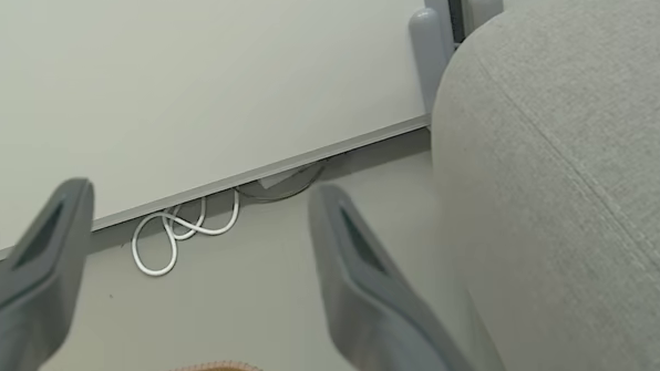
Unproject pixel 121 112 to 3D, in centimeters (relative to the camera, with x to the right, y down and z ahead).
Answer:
(-30.1, -10.6, 74.0)

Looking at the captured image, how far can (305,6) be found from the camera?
71.0cm

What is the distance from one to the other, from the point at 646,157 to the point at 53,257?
0.296 meters

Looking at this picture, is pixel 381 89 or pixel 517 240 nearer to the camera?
pixel 517 240

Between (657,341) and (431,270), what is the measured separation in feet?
1.553

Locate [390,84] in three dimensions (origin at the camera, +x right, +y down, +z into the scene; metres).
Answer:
(0.082, -0.145, 0.809)

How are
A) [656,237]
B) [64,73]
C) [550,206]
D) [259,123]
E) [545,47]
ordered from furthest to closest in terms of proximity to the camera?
[259,123], [64,73], [545,47], [550,206], [656,237]

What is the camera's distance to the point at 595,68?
1.188ft

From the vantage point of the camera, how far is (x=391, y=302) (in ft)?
0.261

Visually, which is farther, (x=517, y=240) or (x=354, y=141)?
(x=354, y=141)

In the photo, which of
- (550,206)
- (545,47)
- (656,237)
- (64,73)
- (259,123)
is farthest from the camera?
(259,123)

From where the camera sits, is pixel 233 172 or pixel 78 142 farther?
pixel 233 172

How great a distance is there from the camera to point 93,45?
2.212ft

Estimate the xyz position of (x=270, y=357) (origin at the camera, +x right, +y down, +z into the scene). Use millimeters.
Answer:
(-74, 211, 668)

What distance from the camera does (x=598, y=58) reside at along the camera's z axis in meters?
0.367

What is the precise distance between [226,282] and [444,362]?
29.03 inches

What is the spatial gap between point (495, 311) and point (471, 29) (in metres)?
0.461

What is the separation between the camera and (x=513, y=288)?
1.242 ft

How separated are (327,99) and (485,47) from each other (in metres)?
0.368

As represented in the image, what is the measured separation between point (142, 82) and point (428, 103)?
41.6 cm

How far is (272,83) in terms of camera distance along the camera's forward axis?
0.765m

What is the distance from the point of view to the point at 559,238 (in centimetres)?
31.9

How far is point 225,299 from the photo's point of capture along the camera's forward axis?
75.8cm
